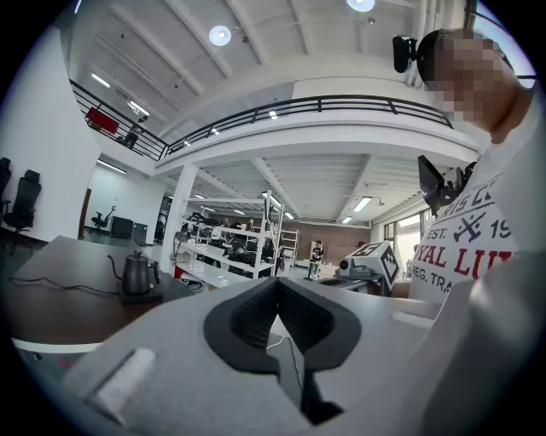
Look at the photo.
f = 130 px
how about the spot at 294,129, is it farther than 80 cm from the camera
Yes.
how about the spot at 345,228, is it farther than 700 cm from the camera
No.
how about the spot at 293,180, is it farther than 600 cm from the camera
No.
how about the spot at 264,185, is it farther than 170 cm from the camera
Yes.
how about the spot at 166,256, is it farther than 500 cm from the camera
No.
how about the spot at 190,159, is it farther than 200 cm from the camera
Yes.
